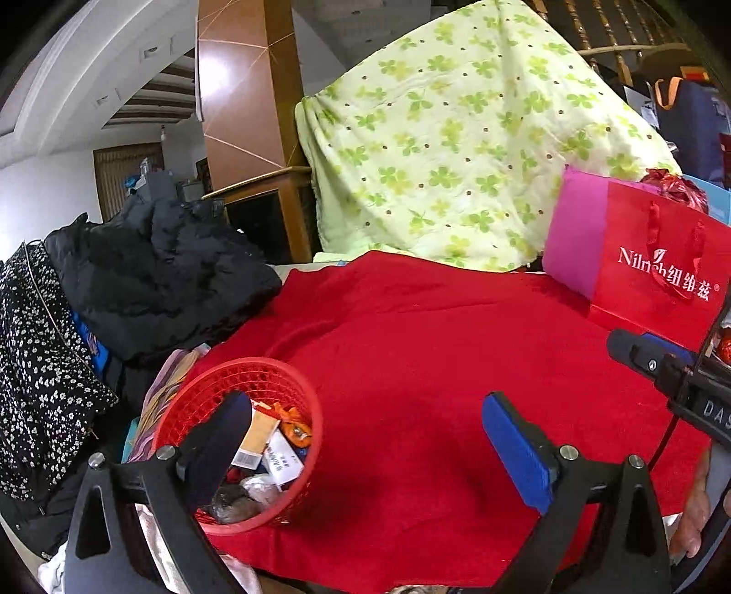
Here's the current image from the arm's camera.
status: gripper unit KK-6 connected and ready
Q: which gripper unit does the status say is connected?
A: the status says unit KK-6 is connected.
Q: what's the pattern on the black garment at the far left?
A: small white floral-looking specks
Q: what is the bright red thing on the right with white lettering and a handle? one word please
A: bag
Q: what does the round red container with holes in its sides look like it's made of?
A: it looks like it's made of plastic.
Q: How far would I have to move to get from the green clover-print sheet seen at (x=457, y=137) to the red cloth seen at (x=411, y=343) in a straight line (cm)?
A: 89.0
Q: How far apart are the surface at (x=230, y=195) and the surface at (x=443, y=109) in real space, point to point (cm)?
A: 94.5
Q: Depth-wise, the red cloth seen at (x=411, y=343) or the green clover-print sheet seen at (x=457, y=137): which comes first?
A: red cloth
